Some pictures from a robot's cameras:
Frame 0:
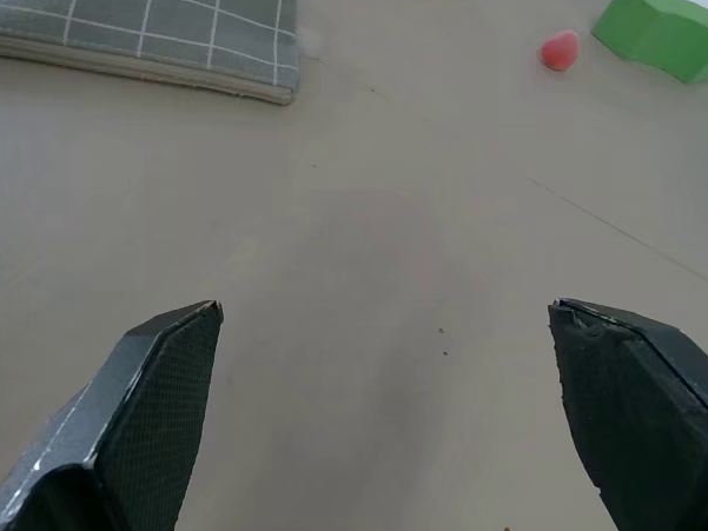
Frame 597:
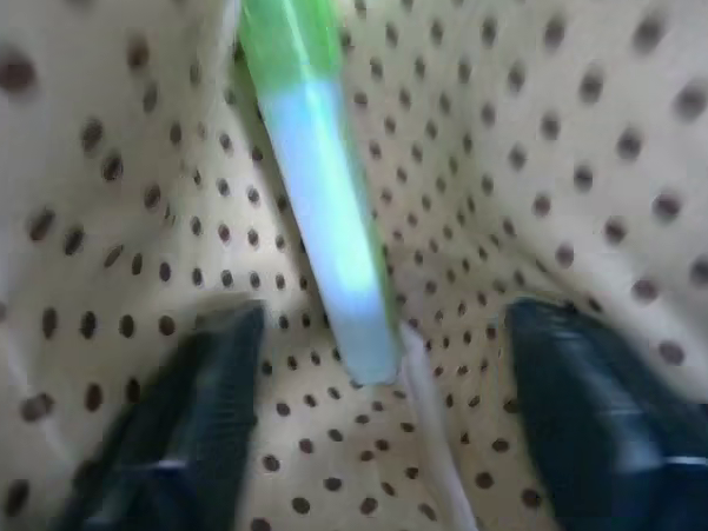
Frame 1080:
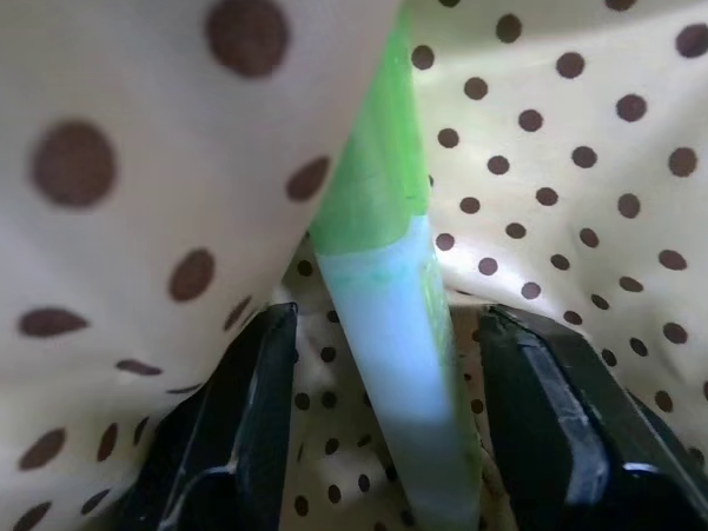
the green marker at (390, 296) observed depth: 81 mm.
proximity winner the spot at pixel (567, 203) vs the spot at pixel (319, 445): The spot at pixel (567, 203).
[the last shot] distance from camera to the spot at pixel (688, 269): 80 mm.
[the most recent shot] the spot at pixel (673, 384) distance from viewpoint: 87 mm.
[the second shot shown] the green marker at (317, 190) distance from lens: 102 mm.
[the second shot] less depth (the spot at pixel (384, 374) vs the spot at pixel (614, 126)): The spot at pixel (614, 126).
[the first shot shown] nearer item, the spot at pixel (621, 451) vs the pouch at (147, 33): The spot at pixel (621, 451).
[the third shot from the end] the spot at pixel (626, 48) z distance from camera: 515 mm.
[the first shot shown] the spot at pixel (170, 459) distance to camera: 72 mm.
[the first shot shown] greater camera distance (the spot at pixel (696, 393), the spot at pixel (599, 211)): The spot at pixel (599, 211).
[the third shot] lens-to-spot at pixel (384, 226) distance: 75 mm.
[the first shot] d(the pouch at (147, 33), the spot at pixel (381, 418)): 243 mm.
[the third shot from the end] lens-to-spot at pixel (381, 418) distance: 187 mm.
